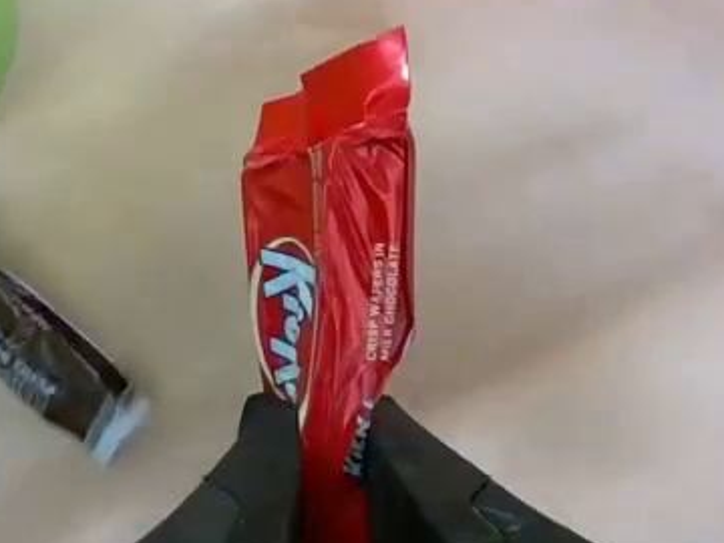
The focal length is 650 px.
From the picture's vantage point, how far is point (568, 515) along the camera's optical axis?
0.178 metres

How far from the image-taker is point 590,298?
175 millimetres

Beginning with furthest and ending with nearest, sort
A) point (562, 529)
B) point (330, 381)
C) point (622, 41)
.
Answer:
point (622, 41) > point (330, 381) > point (562, 529)

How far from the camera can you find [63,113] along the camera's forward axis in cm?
17.4

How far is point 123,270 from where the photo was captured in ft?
0.577

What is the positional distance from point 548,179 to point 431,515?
12.3 centimetres

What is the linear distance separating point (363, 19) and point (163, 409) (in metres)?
0.118

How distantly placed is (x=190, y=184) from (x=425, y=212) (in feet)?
0.208

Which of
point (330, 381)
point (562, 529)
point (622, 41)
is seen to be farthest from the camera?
point (622, 41)

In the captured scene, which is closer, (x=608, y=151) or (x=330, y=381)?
(x=330, y=381)

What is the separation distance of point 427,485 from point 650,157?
0.129 metres

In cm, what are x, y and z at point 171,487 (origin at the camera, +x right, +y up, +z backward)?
(-5.5, -6.2, -17.8)

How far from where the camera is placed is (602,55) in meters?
0.173

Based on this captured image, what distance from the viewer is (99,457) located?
17.2cm

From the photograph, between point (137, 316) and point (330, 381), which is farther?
point (137, 316)

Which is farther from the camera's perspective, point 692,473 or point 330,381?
point 692,473

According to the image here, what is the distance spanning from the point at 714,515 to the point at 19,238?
0.202m

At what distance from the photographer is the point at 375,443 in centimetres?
8.8

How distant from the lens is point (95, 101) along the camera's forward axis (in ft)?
0.570

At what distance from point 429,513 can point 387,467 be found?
0.014m

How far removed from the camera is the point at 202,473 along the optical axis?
178 mm

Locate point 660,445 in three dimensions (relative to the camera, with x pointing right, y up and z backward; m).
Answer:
(0.076, -0.045, -0.177)

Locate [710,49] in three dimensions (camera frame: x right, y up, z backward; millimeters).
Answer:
(83, 53, -173)
